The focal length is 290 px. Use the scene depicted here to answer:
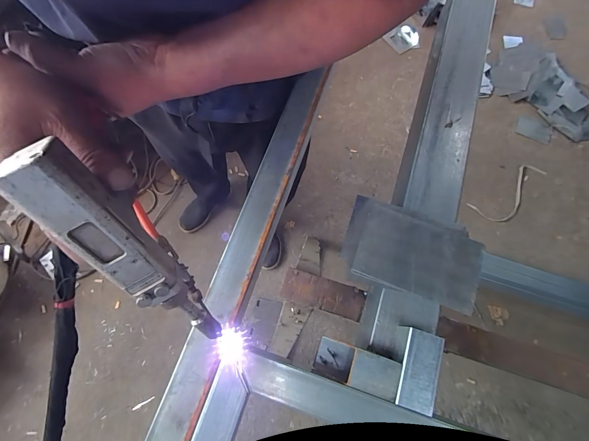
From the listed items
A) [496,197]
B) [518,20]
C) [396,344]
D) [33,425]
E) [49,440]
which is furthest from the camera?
[518,20]

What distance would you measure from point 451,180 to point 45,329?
1.45 m

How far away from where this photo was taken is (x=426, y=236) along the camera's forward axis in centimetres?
40.1

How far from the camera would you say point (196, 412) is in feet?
1.01

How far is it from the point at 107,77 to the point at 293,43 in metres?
0.17

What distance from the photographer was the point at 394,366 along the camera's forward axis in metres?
0.32

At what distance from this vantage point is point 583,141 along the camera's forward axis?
1.35 metres

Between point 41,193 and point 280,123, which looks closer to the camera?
point 41,193

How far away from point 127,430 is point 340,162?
1302 millimetres

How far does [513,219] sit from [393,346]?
3.948 feet

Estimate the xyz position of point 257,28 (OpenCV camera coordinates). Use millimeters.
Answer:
(-33, -170, 259)

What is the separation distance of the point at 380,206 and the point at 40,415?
4.465 ft

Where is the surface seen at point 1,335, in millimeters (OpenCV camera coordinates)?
(-1097, 430, 1095)

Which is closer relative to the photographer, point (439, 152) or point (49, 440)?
point (439, 152)

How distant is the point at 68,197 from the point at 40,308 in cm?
133.3

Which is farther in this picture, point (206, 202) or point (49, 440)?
point (206, 202)

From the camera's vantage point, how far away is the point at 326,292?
0.46 meters

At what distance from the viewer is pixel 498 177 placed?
132.7 centimetres

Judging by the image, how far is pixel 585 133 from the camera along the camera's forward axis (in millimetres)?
1454

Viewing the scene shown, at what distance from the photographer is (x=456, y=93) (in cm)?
47.8

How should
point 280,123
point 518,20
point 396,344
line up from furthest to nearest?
point 518,20 > point 280,123 > point 396,344

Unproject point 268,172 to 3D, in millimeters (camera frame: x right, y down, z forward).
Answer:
(-35, -66, 398)

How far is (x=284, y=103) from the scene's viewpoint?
435 mm
